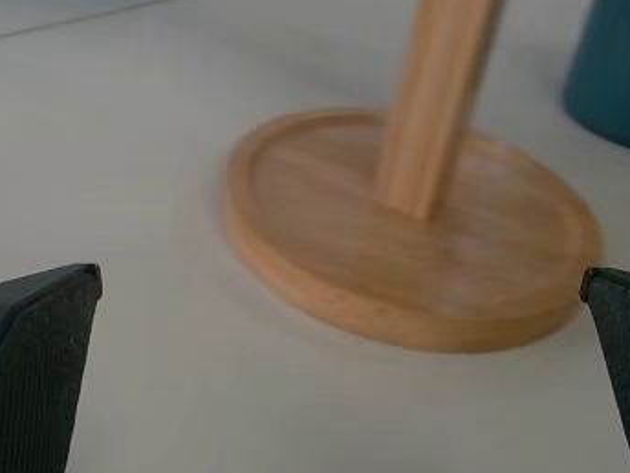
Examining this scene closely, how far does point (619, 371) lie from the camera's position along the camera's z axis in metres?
0.093

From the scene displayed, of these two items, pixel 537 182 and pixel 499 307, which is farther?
pixel 537 182

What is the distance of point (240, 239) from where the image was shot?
0.215 meters

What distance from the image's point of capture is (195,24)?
0.372 metres

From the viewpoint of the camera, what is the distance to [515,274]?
0.218 meters

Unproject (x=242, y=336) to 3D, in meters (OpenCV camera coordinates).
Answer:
(-0.019, 0.026, 0.193)

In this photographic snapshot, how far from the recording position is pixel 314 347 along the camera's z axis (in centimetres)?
19.4

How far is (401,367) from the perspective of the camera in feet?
0.635

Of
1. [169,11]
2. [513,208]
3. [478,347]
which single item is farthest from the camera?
[169,11]

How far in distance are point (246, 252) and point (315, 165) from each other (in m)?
0.053

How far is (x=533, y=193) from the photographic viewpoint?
26.0 centimetres

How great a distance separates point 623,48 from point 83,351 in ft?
0.933

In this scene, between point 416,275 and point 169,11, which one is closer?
point 416,275

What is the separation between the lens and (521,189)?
261 mm

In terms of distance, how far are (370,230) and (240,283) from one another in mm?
44

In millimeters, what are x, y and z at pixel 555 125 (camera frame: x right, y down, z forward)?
(110, -51, 335)

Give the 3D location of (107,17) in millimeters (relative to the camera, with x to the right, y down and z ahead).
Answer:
(-104, -110, 360)

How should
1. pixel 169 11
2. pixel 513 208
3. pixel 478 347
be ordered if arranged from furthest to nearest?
pixel 169 11, pixel 513 208, pixel 478 347

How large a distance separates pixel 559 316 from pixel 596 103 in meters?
0.153

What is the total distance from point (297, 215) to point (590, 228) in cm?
9.7

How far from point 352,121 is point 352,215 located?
0.215ft

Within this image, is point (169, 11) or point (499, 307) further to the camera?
point (169, 11)

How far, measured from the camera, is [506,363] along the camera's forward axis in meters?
0.201
